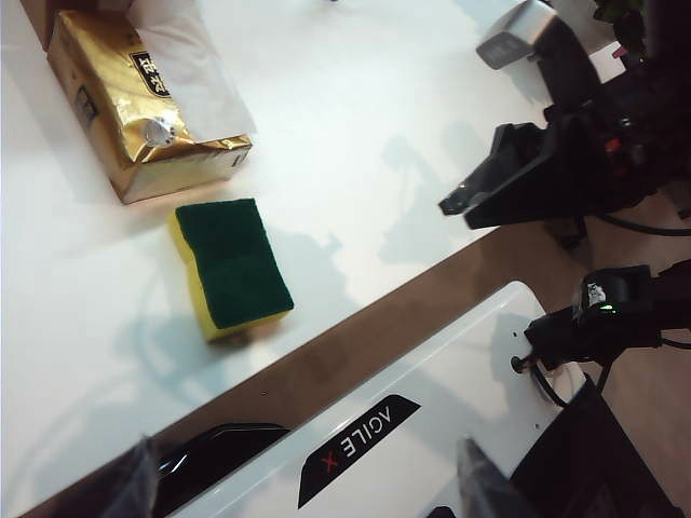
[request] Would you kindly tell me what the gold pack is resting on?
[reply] The gold pack is resting on the white table.
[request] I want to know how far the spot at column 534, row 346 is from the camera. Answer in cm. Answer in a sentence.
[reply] The depth is 58.2 centimeters.
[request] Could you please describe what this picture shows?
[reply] A green and yellow sponge and a gold tissue pack sit on a white table, with a black robotic gripper at the upper right and a white panel labelled "AGILE X" at the bottom.
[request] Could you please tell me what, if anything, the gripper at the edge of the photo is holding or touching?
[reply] The gripper isn't visibly holding or touching anything.
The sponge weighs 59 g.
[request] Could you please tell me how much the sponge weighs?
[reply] The sponge weighs 59 g.
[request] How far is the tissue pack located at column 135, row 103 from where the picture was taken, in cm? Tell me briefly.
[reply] Approximately 35.8 centimeters.
